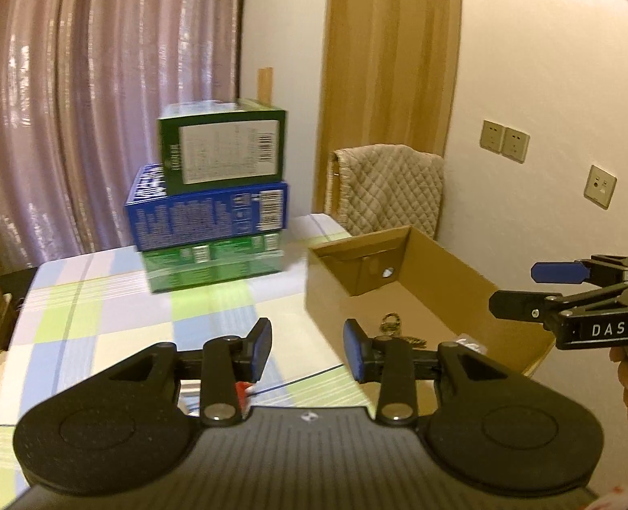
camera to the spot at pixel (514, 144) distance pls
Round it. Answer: roughly 71 cm
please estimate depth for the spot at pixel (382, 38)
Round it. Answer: roughly 64 cm
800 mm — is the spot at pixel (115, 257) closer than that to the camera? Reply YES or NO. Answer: YES
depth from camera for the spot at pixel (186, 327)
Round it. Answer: roughly 46 cm
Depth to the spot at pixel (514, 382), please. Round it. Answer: roughly 6 cm
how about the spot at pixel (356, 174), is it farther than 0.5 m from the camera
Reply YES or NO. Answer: YES
